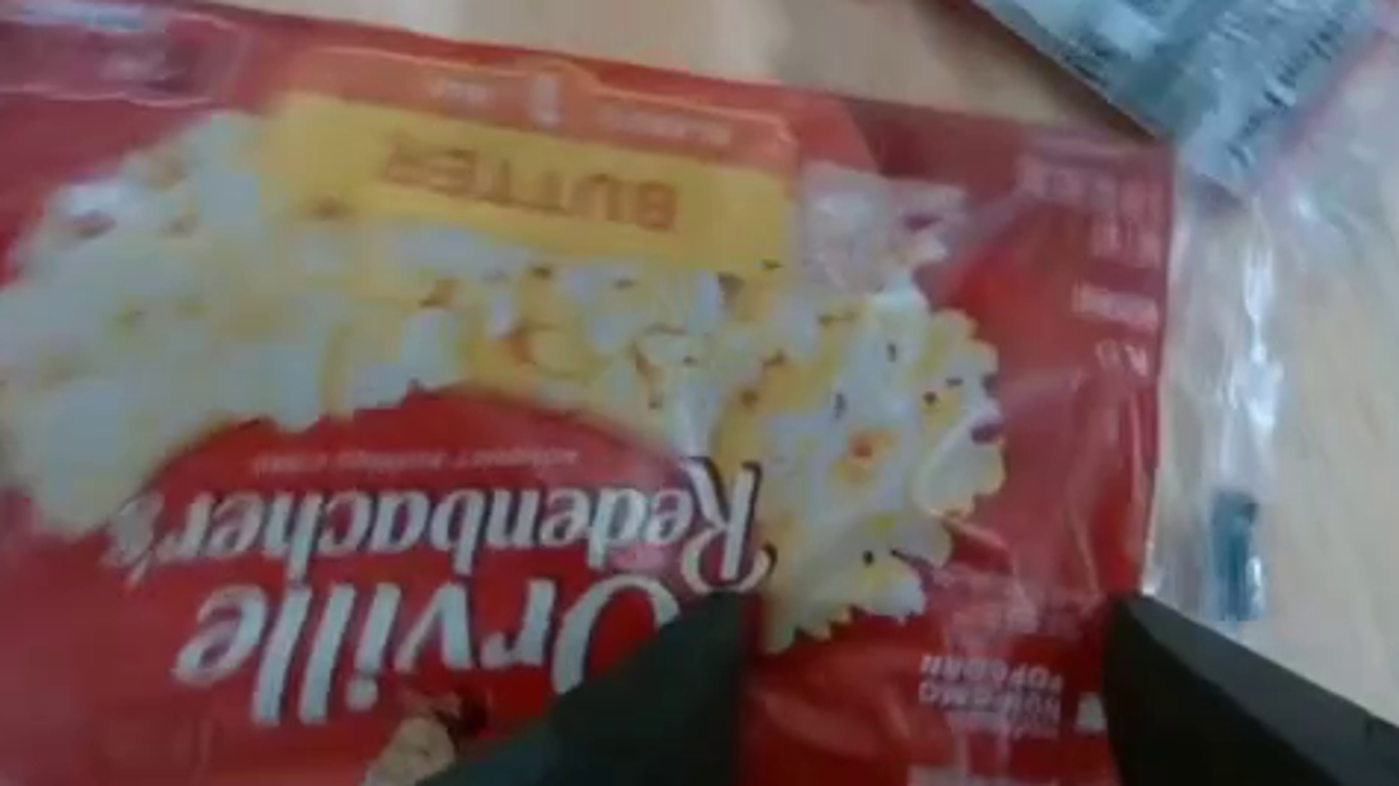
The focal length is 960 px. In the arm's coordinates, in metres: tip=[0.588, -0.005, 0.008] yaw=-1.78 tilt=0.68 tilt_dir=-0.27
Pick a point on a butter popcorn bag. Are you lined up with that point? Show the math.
Butter popcorn bag: at (519, 498)
Where the gripper would land if it went straight down: (917, 634)
Error right in the picture: about -0.045 m
Error up in the picture: about 0.013 m
Picture right, in the arm's axes = (cos(yaw), sin(yaw)) = (cos(-1.78), sin(-1.78)) = (-0.208, -0.978)
Picture up, in the arm's axes = (-sin(yaw), cos(yaw)) = (0.978, -0.208)
Move = error right * picture right + error up * picture up = -0.045 * (-0.208, -0.978) + 0.013 * (0.978, -0.208) = (0.022, 0.041) m
New position = tip + move = (0.588, -0.005) + (0.022, 0.041) = (0.610, 0.036) m
Length of the move = sqrt(0.022^2 + 0.041^2) = 0.047 m
Lined up (within 0.02 m)? 0.047 >= 0.02, so no
